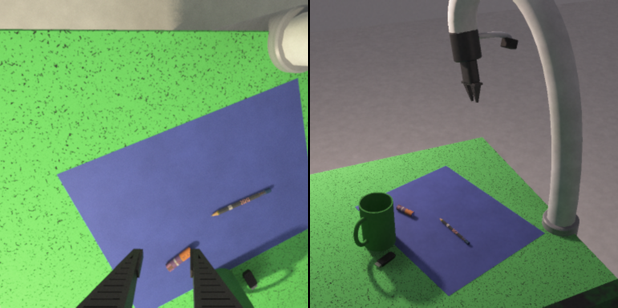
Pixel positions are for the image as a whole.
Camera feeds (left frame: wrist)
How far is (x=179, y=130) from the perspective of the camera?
1.250 ft

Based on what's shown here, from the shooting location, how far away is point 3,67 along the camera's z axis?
1.054 ft

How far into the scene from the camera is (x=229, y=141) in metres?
0.40

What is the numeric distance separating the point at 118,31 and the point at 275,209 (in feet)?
1.27

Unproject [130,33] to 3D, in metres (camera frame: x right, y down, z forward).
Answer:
(-0.028, -0.146, 0.331)

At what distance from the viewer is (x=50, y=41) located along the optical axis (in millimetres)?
321

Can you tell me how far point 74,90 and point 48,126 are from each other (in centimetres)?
5.6

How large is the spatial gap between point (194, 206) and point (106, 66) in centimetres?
24.5

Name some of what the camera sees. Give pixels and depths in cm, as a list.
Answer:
- pencil [242, 202]: 43.4 cm
- battery [178, 259]: 43.9 cm
- plug [249, 279]: 49.4 cm

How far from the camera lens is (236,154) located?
16.19 inches

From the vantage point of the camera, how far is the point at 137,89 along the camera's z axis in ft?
1.16

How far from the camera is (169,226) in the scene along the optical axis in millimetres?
430

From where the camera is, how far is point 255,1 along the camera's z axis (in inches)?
47.66

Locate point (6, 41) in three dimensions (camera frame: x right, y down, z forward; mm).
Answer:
(-158, -122, 314)
